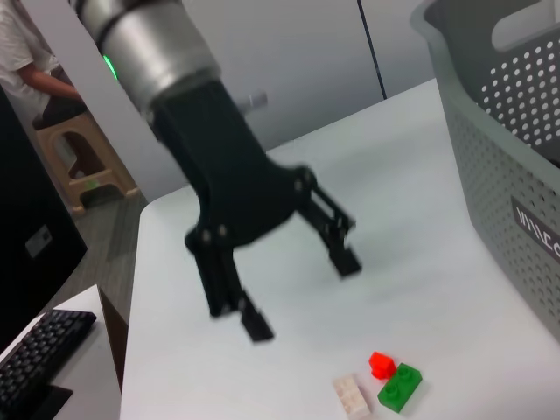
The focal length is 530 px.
- Between the surface at (433, 336) and the surface at (348, 244), how far is it?
A. 3cm B. 14cm C. 1cm D. 7cm
- B
- How far does the camera sit from the surface at (466, 191)?
A. 77cm B. 43cm
- B
- Let me know the depth of the surface at (433, 336).
A. 14cm B. 40cm C. 66cm D. 24cm
- B
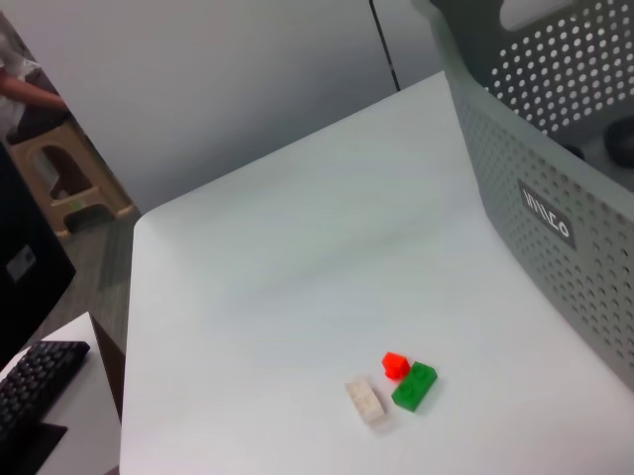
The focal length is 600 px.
- Between the surface at (106, 261) and the surface at (57, 333), how far is it?
A. 75cm B. 129cm C. 222cm D. 44cm
- B
- How far does the camera sit from the surface at (182, 460)?
A. 20cm B. 44cm C. 94cm
- B
- Let me know the depth of the surface at (106, 261).
A. 469cm B. 107cm C. 224cm D. 984cm
- C
